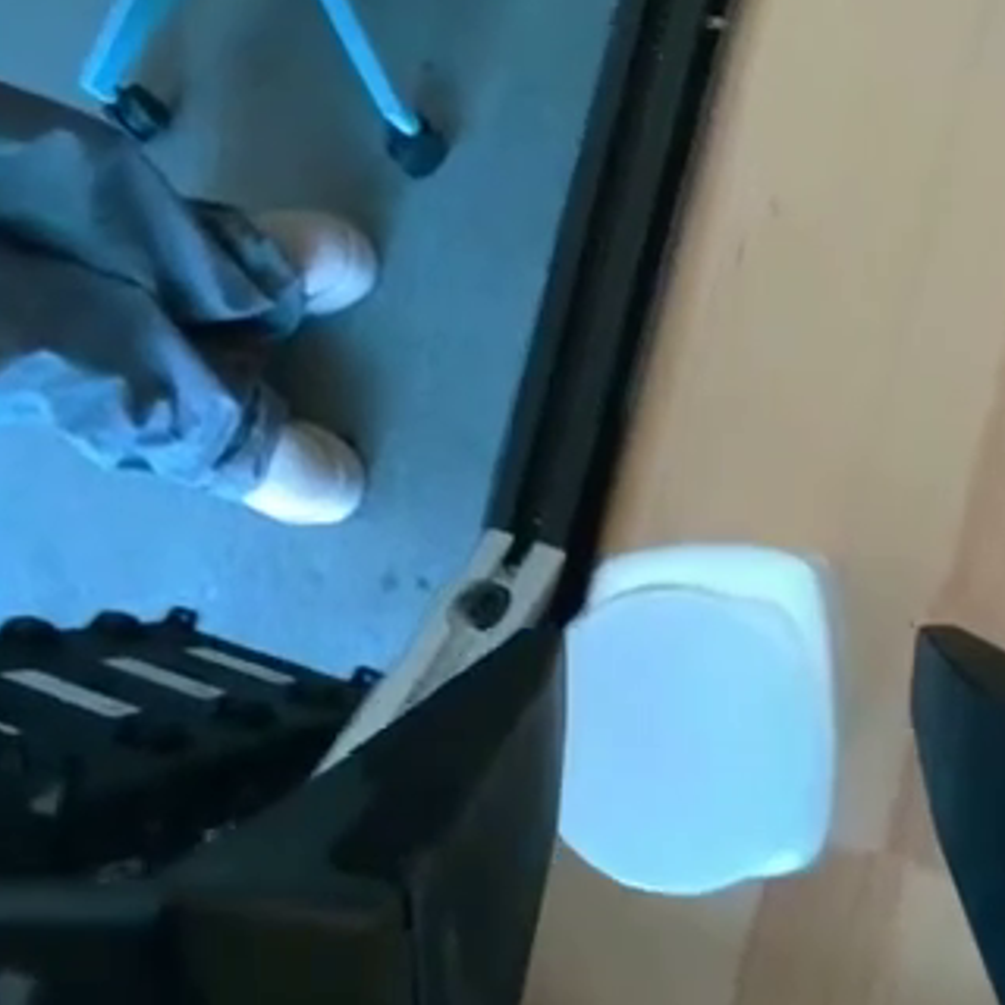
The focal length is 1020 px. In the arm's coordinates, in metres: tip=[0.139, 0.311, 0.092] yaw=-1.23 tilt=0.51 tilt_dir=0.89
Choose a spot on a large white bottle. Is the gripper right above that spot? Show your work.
Large white bottle: pixel (705, 708)
Where the gripper would land: (774, 651)
Error right in the picture ≈ -0.008 m
Error up in the picture ≈ -0.007 m
Picture right, in the arm's axes = (cos(yaw), sin(yaw)) = (cos(-1.23), sin(-1.23)) = (0.334, -0.942)
Picture up, in the arm's axes = (-sin(yaw), cos(yaw)) = (0.942, 0.334)
Move = error right · picture right + error up · picture up = -0.008 · (0.334, -0.942) + (-0.007) · (0.942, 0.334) = (-0.009, 0.005) m
Goal = tip + move = (0.139, 0.311) + (-0.009, 0.005) = (0.130, 0.316) m
Distance to move = √((-0.009)² + 0.005²) = 0.010 m
Lined up (within 0.02 m)? 0.010 < 0.02, so yes
